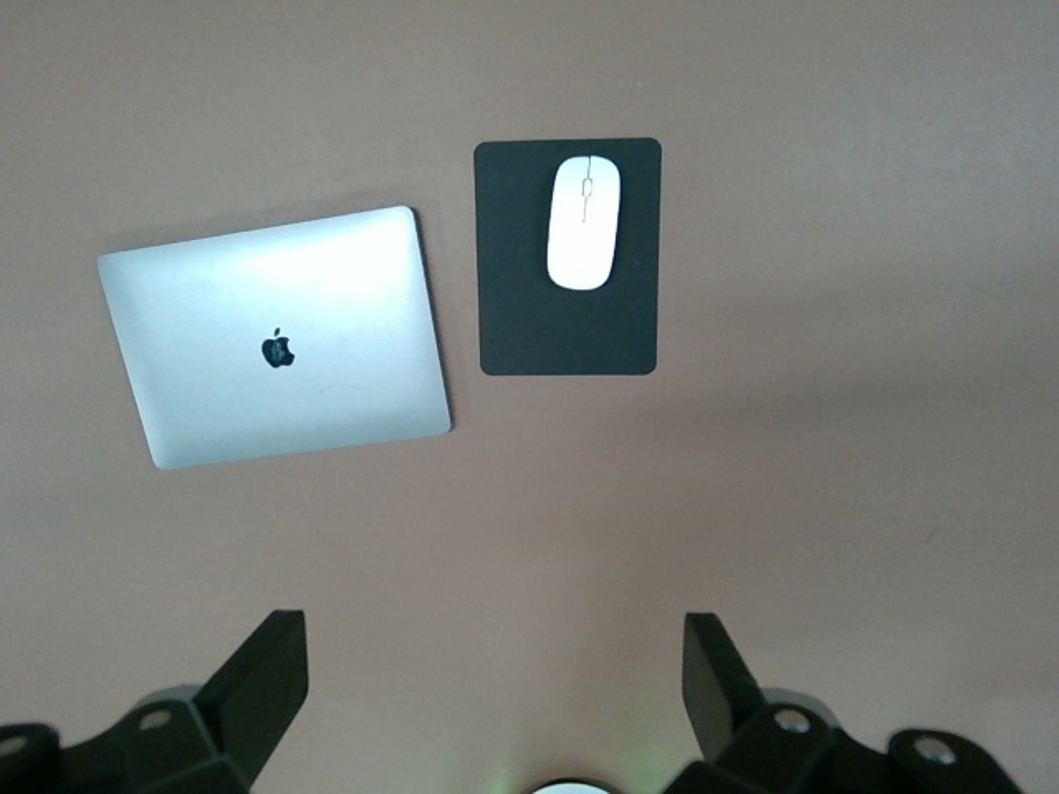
Suppose the right arm holds the mouse and the left arm holds the silver laptop, each across its width. Which arm has its fingers closer together, right arm or left arm?
=> Right arm
Suppose the mouse leans over sideways onto the silver laptop. Which side of the mouse should be propped, right or left, camera's view?
=> Left
Which way does the silver laptop slide in the picture if it's pulled away from the mouse, right or left?
=> Left
Should a claim that the mouse takes up more space than the silver laptop be corrected?
=> Yes
If each object's y is its pixel distance from the top edge of the image, which is farther from zero, the silver laptop or the mouse?
=> The silver laptop
